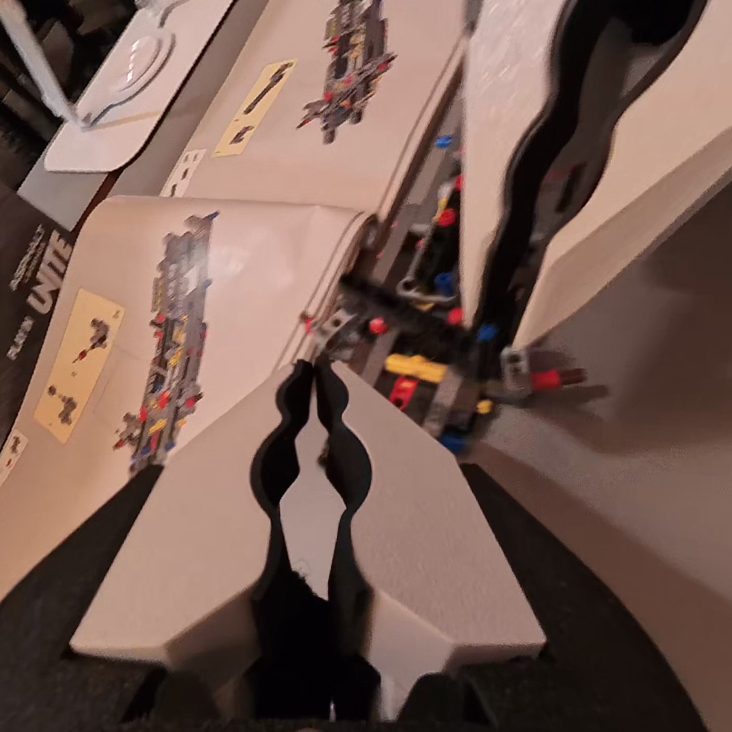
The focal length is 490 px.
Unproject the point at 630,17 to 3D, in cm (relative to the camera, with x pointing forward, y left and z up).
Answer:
(12.6, -5.7, 7.6)

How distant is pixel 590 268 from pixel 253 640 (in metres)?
0.098

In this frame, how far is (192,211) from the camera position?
0.278m

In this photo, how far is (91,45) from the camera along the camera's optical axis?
86.24 inches

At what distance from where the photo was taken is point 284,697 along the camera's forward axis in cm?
15.6

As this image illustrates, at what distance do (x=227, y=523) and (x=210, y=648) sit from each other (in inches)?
0.86

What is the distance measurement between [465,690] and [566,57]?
0.388 ft

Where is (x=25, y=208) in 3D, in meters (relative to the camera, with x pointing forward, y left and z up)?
(0.312, 0.226, 0.102)

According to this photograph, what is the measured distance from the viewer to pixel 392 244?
0.226m

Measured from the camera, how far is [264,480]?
0.295ft

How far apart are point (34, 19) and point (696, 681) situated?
2816mm

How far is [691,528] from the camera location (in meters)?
0.143

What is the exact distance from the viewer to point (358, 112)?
0.950 ft

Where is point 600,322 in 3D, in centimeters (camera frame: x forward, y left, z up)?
(18.3, -8.0, 1.3)

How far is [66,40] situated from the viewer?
2.379 metres

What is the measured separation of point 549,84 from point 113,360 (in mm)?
254

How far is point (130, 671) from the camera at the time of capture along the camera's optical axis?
54 millimetres
